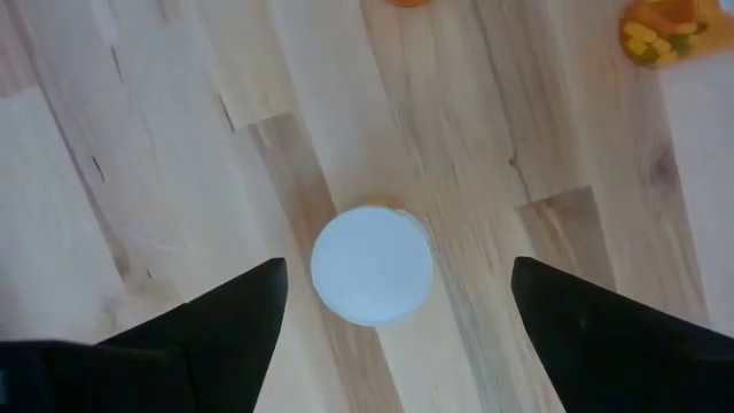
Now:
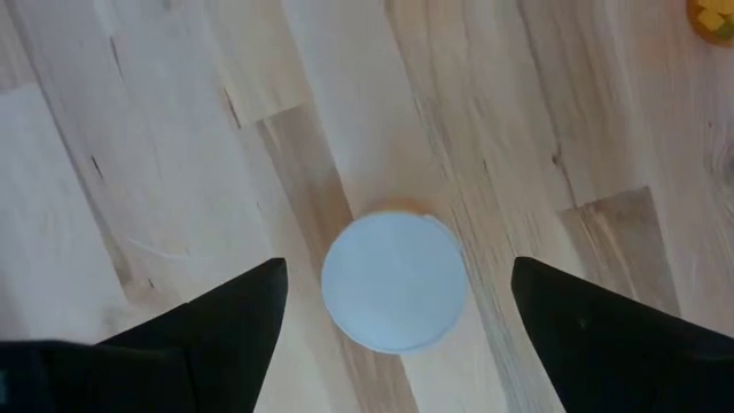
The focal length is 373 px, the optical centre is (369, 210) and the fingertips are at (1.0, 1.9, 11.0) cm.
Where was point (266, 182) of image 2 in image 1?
[257, 181]
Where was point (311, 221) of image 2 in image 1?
[299, 215]
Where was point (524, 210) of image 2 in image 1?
[486, 205]
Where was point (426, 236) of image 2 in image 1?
[398, 228]
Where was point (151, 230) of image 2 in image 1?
[148, 224]
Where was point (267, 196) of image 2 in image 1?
[258, 193]
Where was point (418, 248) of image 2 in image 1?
[392, 236]
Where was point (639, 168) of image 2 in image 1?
[583, 169]
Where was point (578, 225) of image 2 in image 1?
[533, 218]
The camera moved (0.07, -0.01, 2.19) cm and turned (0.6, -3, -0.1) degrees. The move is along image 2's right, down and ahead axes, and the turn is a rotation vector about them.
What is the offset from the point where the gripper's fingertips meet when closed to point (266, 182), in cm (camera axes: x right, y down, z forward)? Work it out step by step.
Same point in image 1: (257, 181)
Lens distortion: small
With the camera's turn undone = (257, 181) rotated by (-0.6, 3, 0.1) degrees = (278, 185)
Disparity in x = 278 − 266 = 12 px
Pixels from centre = 278 − 369 = -91 px
Depth = (focal length × move right − pixels from centre × move ahead) / disparity = (373 × 0.07 − (-91) × 2.19) / 12 = (26.11 − (-199.29)) / 12 = 225.4 / 12 = 18.8 cm
Right of the camera = (x − centre x) × depth / focal length = (266 − 369) × 18.8 / 373 = -5.2 cm
Down from the camera = (y − centre y) × depth / focal length = (182 − 210) × 18.8 / 373 = -1.4 cm
Offset = (right, down, depth) − fingertips = (-5.2, -1.4, 18.8) − (1.0, 1.9, 11.0) = (-6.2, -3.3, 7.8) cm
Would closing now pinch that exact spot? no
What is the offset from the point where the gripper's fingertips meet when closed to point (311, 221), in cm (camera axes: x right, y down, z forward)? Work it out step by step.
Same point in image 1: (299, 215)
Lens distortion: small
With the camera's turn undone = (299, 215) rotated by (-0.6, 3, 0.1) degrees = (319, 219)
Disparity in x = 319 − 311 = 8 px, too small to triangulate
Estimated depth ≈ 18.1 cm
Right of the camera = (x − centre x) × depth / focal length = (311 − 369) × 18.1 / 373 = -2.8 cm
Down from the camera = (y − centre y) × depth / focal length = (221 − 210) × 18.1 / 373 = 0.5 cm
Offset = (right, down, depth) − fingertips = (-2.8, 0.5, 18.1) − (1.0, 1.9, 11.0) = (-3.8, -1.4, 7.1) cm
Would closing now pinch that exact spot? no
